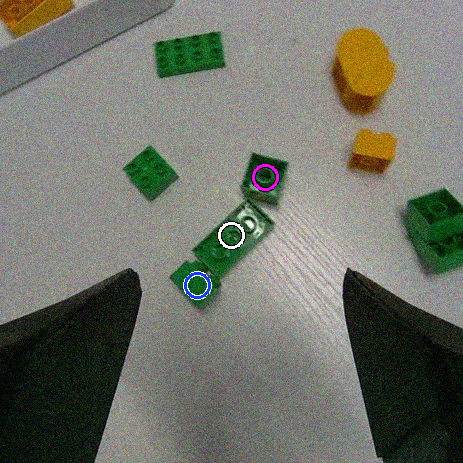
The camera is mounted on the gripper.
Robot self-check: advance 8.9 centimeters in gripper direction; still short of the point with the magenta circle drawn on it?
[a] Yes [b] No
a
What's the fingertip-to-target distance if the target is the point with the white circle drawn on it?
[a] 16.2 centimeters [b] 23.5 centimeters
a
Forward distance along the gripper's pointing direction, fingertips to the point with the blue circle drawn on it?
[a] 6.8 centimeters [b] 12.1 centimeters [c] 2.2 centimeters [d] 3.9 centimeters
a
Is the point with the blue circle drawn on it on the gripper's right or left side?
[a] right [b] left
b
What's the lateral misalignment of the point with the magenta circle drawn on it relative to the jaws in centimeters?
1.2 centimeters to the right.
